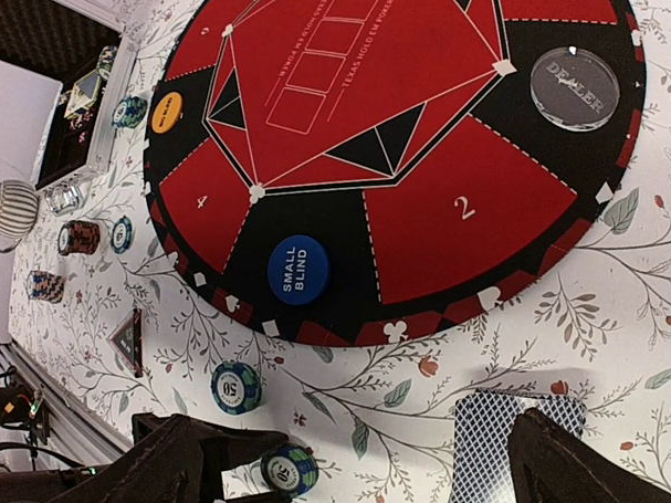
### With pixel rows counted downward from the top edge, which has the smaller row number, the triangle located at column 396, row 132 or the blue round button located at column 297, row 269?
the triangle

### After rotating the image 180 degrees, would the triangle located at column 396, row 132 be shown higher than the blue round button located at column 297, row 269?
no

